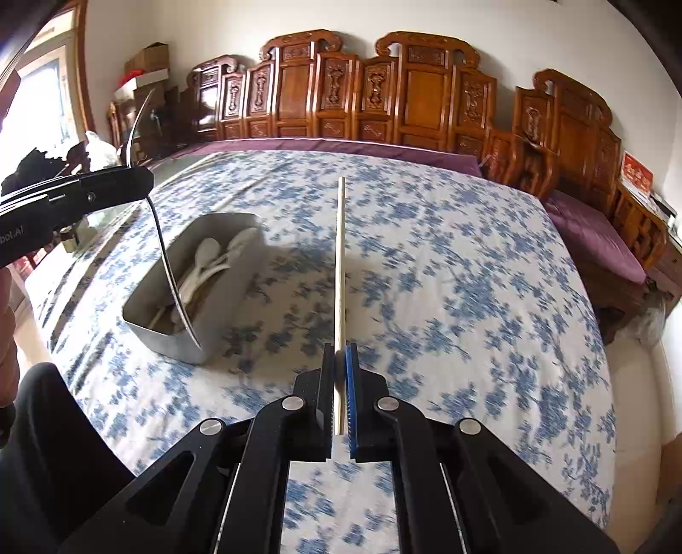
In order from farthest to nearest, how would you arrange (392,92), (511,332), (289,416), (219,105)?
1. (219,105)
2. (392,92)
3. (511,332)
4. (289,416)

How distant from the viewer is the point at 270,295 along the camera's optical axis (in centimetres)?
30.9

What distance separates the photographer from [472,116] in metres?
0.93

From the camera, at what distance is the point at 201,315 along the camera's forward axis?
21.9 cm

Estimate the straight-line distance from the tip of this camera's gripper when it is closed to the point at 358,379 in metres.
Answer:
0.04

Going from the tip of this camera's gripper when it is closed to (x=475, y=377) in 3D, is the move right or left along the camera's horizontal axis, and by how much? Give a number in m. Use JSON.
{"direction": "right", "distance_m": 0.134}

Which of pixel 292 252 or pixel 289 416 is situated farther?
pixel 292 252

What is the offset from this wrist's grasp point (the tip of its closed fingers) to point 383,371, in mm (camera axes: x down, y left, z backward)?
(43, -40, -109)

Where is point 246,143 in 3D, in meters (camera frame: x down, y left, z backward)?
(-0.811, 0.524, -1.253)

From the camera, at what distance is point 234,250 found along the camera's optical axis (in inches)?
13.45

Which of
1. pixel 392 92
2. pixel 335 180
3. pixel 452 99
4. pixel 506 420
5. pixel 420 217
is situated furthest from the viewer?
pixel 392 92

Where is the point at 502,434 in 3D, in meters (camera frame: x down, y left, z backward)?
(0.136, -0.152, -0.181)

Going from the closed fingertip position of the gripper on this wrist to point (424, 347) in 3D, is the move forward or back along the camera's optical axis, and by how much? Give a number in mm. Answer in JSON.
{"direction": "forward", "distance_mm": 126}

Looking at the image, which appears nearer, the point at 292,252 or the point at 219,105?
the point at 292,252

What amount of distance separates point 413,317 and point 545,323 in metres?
0.19

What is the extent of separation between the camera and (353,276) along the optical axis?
0.33 m

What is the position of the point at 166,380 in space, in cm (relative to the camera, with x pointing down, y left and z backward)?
(9.9, 18.6, -22.4)

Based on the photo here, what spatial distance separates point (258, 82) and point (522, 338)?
5.700ft

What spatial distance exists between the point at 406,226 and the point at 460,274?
0.12m

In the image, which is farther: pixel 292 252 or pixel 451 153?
pixel 451 153

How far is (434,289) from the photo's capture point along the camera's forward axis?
12.26 inches

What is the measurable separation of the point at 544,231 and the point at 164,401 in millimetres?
690

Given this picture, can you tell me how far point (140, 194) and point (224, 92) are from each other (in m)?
1.82

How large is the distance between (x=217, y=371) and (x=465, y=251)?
36.7cm

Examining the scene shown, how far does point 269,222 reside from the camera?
0.42m

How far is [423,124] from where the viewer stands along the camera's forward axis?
1.05 metres

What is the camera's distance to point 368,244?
14.78 inches
